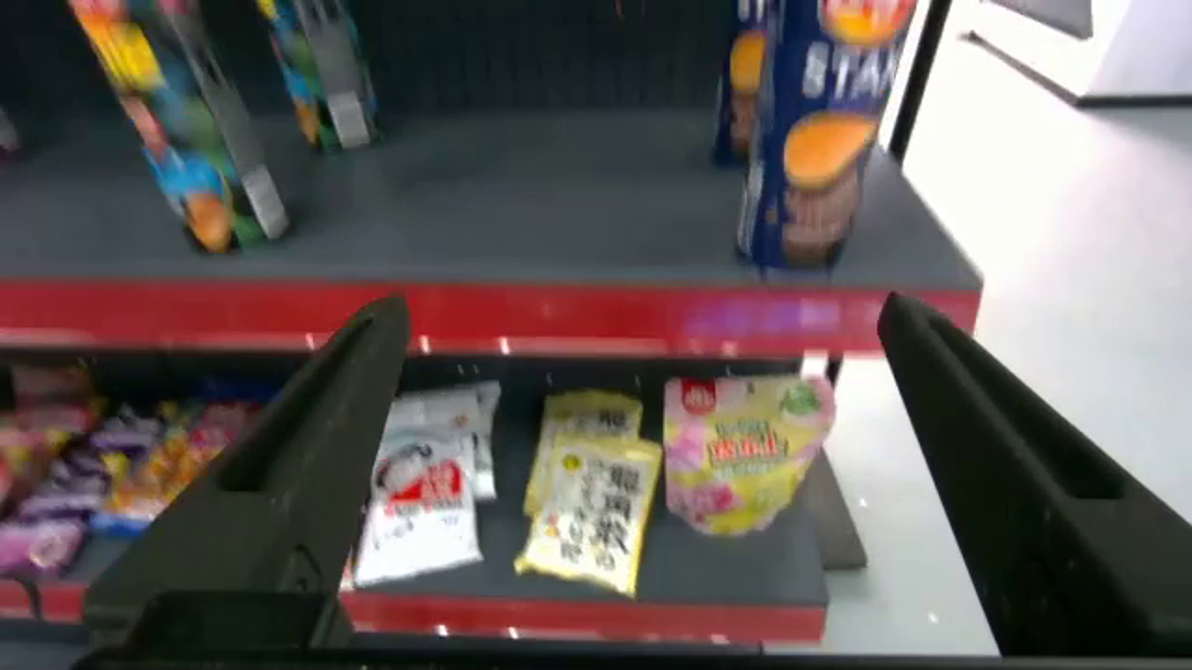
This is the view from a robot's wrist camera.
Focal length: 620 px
The yellow packet at (585, 540) has a width of 12.2 centimeters.
The yellow packet at (585, 540) lies at roughly 67.8 centimeters from the camera.
